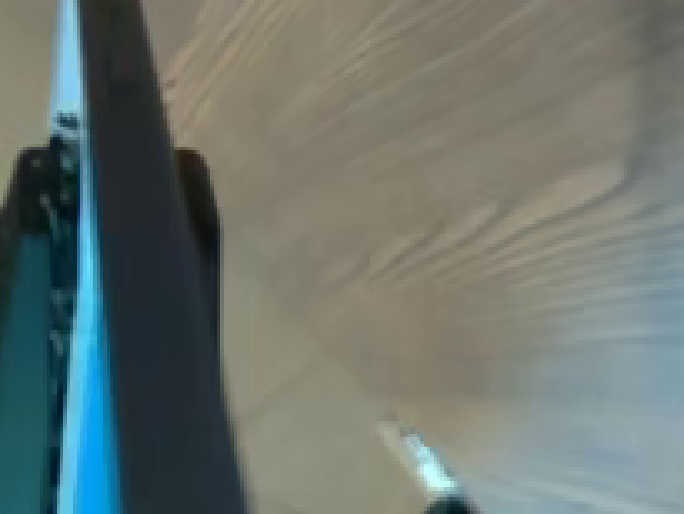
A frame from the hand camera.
[INFO] depth at pixel (665, 211): 0.420 metres.
[INFO] depth order pixel (45, 295) vs pixel (658, 225) - farther: Pixel (658, 225).
[INFO] depth diff pixel (298, 268) - pixel (542, 1): 0.398 metres.
[INFO] pixel (288, 98)/pixel (665, 332) closer to camera: Pixel (665, 332).
[INFO] line length pixel (45, 295) to pixel (542, 1): 0.309 metres.
